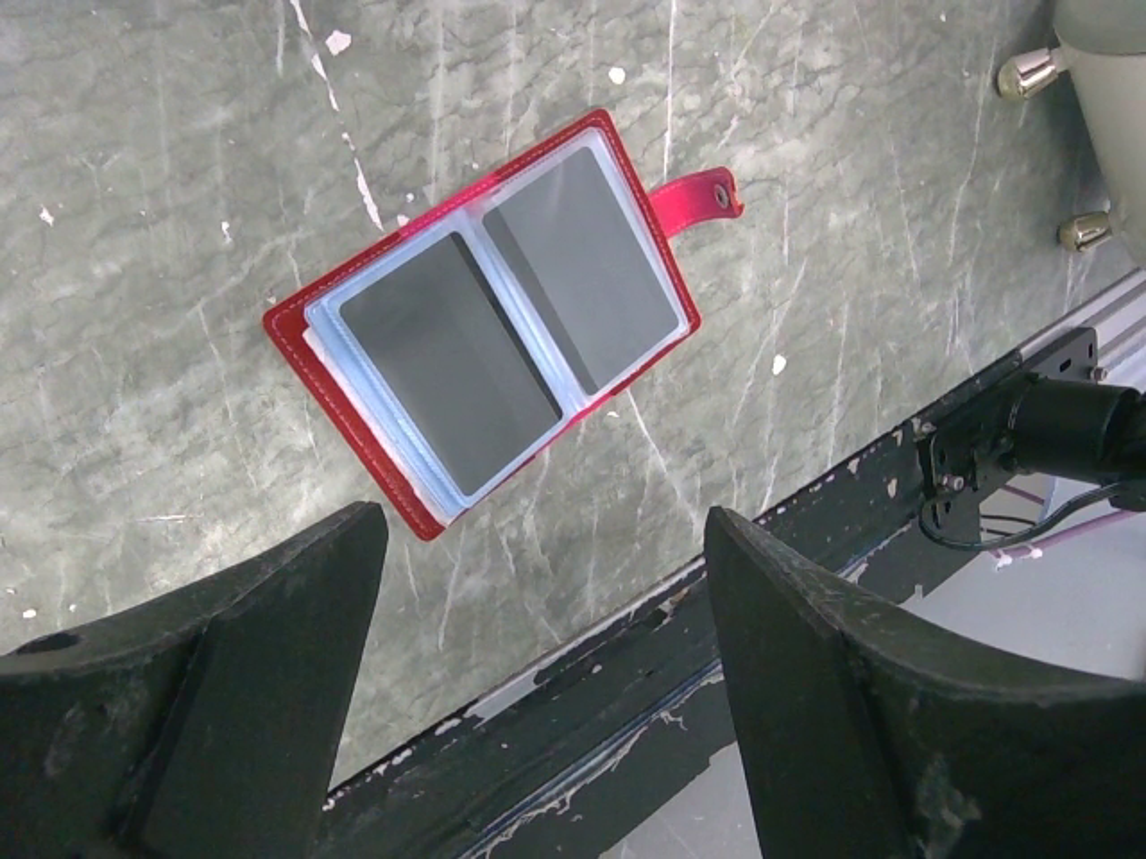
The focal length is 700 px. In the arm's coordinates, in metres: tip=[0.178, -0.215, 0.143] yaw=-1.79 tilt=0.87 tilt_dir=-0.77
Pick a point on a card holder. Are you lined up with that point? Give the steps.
Card holder: at (455, 348)
Where the gripper would land, going straight down: (400, 440)
Offset right in the image: about 0.022 m
Offset up in the image: about 0.033 m
Image right, in the arm's axes = (cos(yaw), sin(yaw)) = (cos(-1.79), sin(-1.79)) = (-0.217, -0.976)
Image up, in the arm's axes = (-sin(yaw), cos(yaw)) = (0.976, -0.217)
Move = offset right * image right + offset up * image up = 0.022 * (-0.217, -0.976) + 0.033 * (0.976, -0.217) = (0.027, -0.029) m
New position = tip + move = (0.178, -0.215) + (0.027, -0.029) = (0.205, -0.244) m
Distance to move = sqrt(0.027^2 + (-0.029)^2) = 0.040 m
Lined up (within 0.02 m)? 0.040 >= 0.02, so no
